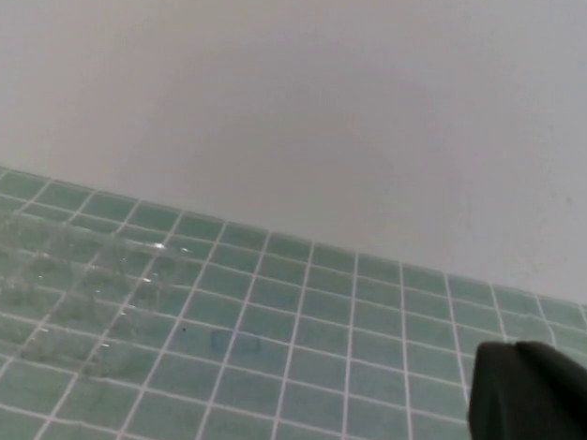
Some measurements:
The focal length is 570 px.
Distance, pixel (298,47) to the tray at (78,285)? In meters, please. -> 0.270 meters
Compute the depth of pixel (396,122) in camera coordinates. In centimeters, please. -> 50.4 centimeters
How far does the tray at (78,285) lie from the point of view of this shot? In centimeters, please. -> 47.0 centimeters
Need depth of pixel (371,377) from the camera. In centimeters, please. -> 43.9 centimeters
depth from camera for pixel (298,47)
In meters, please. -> 0.484 meters
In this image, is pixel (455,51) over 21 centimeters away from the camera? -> Yes
